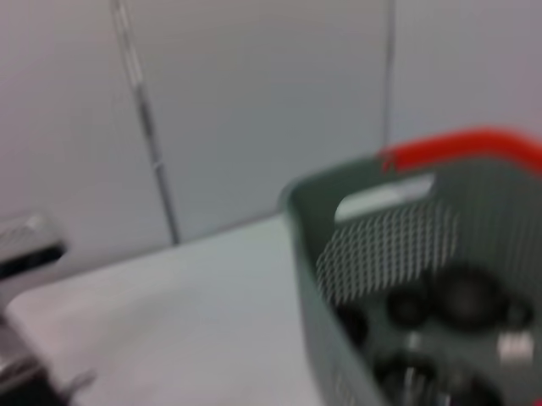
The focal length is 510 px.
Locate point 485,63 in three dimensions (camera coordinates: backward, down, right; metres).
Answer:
(-0.604, -0.165, 0.244)

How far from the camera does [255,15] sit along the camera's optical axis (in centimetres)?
67.8

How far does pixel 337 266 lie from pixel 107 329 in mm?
293

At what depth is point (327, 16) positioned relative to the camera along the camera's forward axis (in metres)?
0.710

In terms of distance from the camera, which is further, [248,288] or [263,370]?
[248,288]

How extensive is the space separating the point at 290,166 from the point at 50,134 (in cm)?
34.7

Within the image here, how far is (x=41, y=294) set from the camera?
2.311 ft

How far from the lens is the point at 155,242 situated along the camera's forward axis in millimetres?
771

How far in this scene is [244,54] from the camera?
0.699 m

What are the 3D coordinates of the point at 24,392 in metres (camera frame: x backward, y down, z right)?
(-0.342, 0.124, -0.167)

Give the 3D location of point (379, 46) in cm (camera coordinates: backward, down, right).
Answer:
(-76.1, -23.3, 15.2)

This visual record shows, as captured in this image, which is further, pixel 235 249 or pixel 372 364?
pixel 235 249

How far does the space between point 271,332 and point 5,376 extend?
306 millimetres

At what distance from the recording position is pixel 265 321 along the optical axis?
606mm

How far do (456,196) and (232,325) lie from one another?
0.298 metres

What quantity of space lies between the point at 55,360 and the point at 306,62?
505mm

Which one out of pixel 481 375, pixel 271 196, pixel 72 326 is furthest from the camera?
pixel 271 196

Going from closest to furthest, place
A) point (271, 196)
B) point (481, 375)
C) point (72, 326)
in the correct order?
1. point (481, 375)
2. point (72, 326)
3. point (271, 196)

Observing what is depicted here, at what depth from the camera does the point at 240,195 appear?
809mm

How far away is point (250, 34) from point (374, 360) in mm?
441

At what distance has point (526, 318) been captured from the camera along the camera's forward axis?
1.793 ft

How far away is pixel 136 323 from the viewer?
632mm
